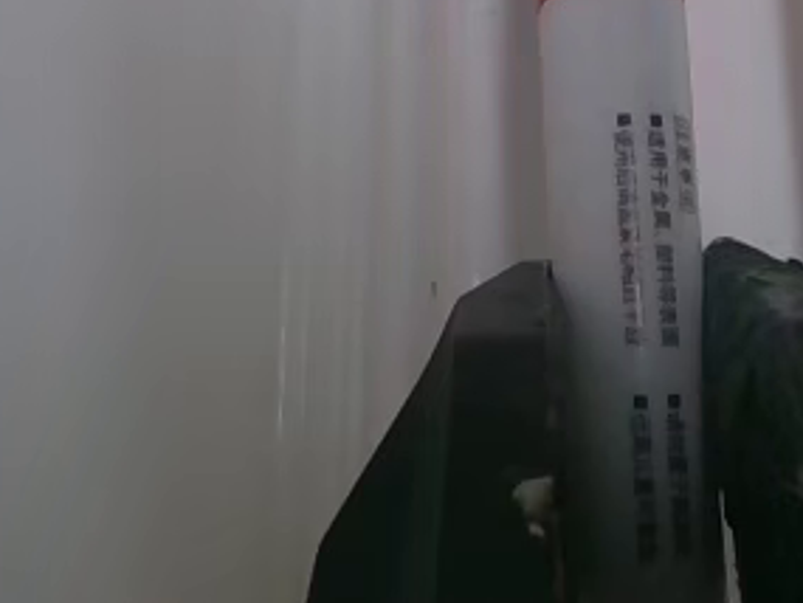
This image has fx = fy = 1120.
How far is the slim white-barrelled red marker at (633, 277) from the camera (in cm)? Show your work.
True size: about 1.2 cm
Edge pixels: (560, 281), (703, 274)
Size in pixels = sqrt((703 - 560)^2 + (281 - 274)^2) = 143 px
Distance from the camera = focal length * true size / size in pixels = 1120 * 1.2 / 143 = 9.4 cm
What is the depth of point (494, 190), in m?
0.13
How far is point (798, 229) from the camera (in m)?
0.12
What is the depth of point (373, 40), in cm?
13.3
